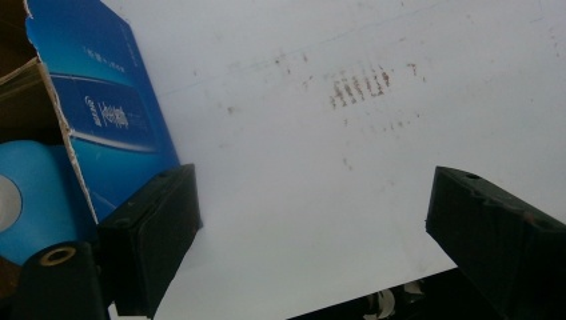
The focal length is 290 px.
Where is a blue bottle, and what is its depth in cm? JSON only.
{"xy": [46, 218], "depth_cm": 16.9}
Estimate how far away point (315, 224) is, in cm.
34.0
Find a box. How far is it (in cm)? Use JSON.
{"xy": [79, 102], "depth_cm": 19.1}
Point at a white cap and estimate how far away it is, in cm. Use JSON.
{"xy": [11, 196], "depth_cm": 15.4}
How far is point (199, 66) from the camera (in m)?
0.329
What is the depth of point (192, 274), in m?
0.344
